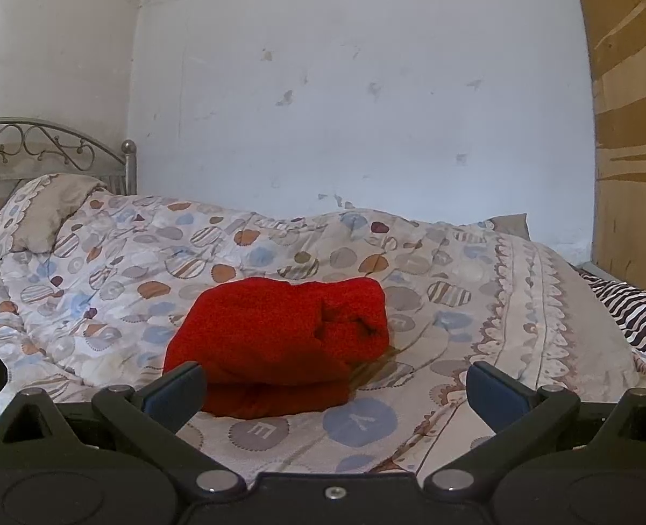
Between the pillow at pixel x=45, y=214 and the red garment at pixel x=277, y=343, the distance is 94.8 cm.
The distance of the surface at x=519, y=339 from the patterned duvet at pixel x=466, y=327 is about 9.0 cm.
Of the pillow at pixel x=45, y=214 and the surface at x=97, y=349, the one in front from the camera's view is the surface at x=97, y=349.
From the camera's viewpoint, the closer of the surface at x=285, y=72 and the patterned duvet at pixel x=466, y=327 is the patterned duvet at pixel x=466, y=327.
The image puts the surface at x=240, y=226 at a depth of 91.7 cm.
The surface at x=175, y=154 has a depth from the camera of 192.1 cm.
